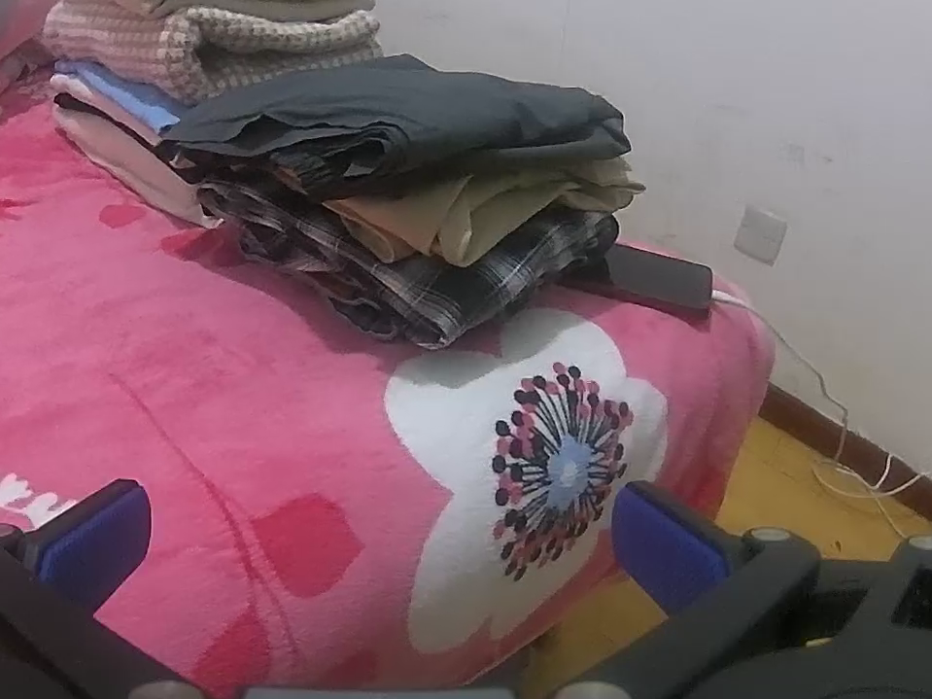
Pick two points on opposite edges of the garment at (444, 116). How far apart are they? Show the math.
Real size ≈ 26.7 cm
Opposite edges: (192, 156), (591, 94)
Size in pixels = √((591 - 192)² + (156 - 94)²) = 404 px
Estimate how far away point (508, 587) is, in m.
0.384
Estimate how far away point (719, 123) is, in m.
1.074
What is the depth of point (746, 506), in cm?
102.2
